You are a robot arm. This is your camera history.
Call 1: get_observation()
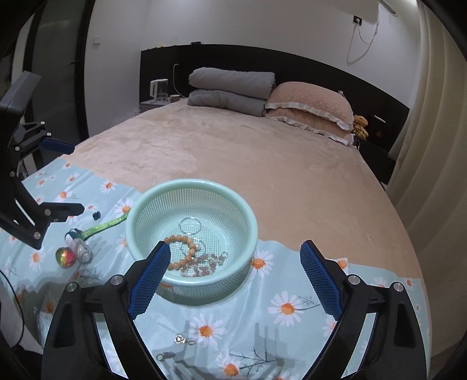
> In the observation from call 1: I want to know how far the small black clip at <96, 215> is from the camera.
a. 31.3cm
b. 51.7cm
a
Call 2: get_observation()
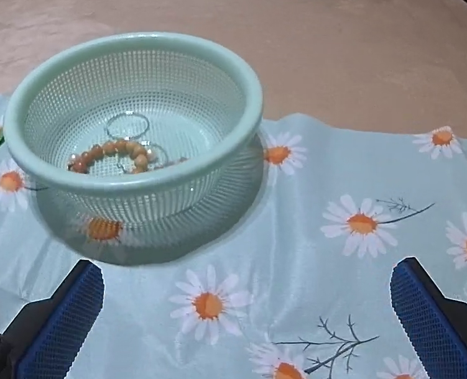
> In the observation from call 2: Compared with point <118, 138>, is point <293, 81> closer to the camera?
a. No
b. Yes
a
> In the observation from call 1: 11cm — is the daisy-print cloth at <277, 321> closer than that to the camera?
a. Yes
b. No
b
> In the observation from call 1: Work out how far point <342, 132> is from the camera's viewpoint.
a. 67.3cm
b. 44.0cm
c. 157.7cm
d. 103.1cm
d
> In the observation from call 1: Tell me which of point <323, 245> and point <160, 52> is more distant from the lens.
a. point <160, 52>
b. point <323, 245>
a
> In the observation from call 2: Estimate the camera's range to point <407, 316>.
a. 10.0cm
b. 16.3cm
a
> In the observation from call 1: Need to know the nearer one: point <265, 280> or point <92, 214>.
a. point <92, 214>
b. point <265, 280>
b
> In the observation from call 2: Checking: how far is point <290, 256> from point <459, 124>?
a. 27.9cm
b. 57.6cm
a
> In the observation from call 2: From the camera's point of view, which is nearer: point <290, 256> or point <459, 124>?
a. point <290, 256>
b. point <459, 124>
a
